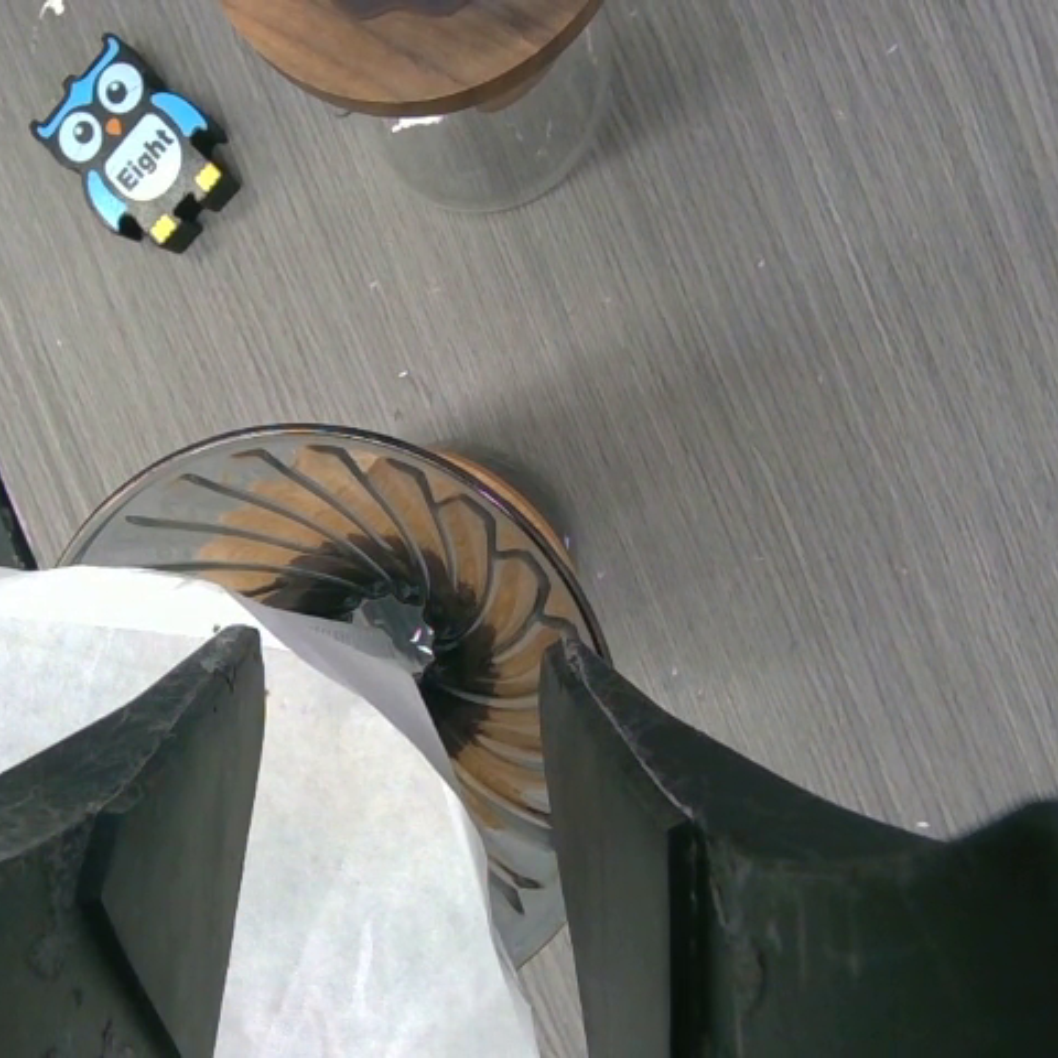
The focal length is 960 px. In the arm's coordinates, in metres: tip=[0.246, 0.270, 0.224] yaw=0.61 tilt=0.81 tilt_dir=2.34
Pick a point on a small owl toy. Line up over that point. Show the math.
Small owl toy: at (128, 133)
Going straight down, the gripper lands at: (399, 656)
Offset right in the picture ≈ -0.134 m
Offset up in the picture ≈ 0.150 m
Picture right, in the arm's axes = (cos(yaw), sin(yaw)) = (cos(0.61), sin(0.61)) = (0.820, 0.573)
Picture up, in the arm's axes = (-sin(yaw), cos(yaw)) = (-0.573, 0.820)
Move = offset right · picture right + offset up · picture up = -0.134 · (0.820, 0.573) + 0.150 · (-0.573, 0.820) = (-0.196, 0.046) m
Goal = tip + move = (0.246, 0.270) + (-0.196, 0.046) = (0.050, 0.316) m
Length of the move = √((-0.196)² + 0.046²) = 0.201 m
Lined up already (within 0.02 m)? 0.201 ≥ 0.02, so no
